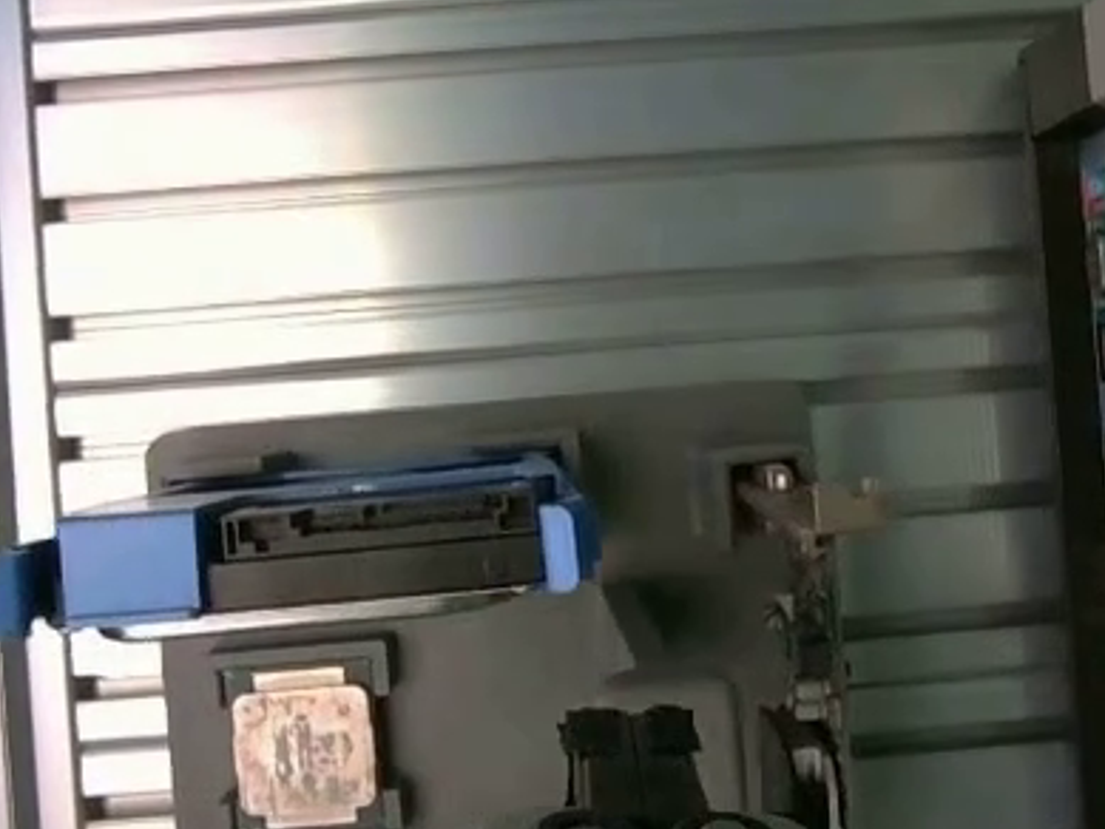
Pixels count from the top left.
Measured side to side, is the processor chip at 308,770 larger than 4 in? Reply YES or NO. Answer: NO
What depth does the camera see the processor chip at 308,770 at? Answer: About 13.7 in
